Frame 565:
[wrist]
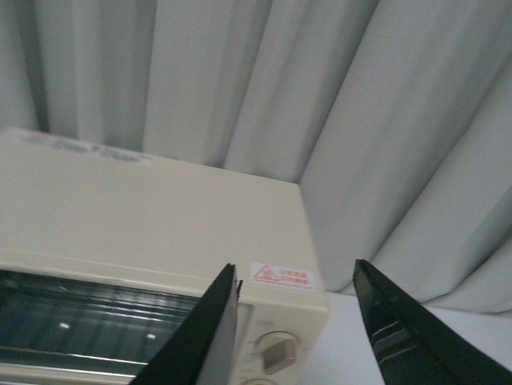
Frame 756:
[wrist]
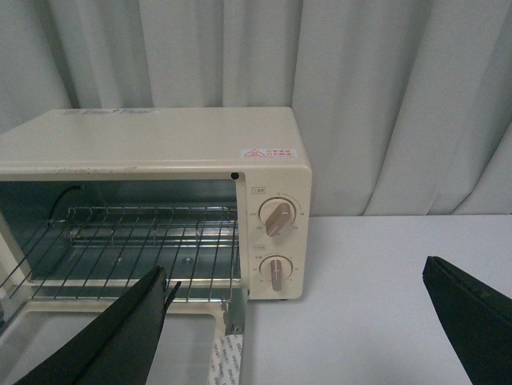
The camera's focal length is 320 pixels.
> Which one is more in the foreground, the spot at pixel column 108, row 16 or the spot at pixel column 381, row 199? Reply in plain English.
In the depth comparison of the spot at pixel column 108, row 16 and the spot at pixel column 381, row 199, the closer one is the spot at pixel column 108, row 16.
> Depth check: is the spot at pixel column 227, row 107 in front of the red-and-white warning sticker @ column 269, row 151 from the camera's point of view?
no
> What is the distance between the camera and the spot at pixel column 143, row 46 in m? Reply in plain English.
The estimated depth of the spot at pixel column 143, row 46 from the camera is 0.429m.
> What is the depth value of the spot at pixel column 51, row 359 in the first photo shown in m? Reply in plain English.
The spot at pixel column 51, row 359 in the first photo shown sits 0.288m from the camera.
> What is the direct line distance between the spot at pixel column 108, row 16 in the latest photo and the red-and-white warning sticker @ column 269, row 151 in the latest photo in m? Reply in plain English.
The straight-line distance between the spot at pixel column 108, row 16 in the latest photo and the red-and-white warning sticker @ column 269, row 151 in the latest photo is 0.281m.
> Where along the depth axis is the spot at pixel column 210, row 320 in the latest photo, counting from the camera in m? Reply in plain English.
The spot at pixel column 210, row 320 in the latest photo has a depth from the camera of 0.389m.
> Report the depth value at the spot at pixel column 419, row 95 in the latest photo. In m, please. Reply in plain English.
The range from the camera to the spot at pixel column 419, row 95 in the latest photo is 0.430m.
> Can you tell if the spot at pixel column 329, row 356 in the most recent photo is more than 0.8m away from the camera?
no
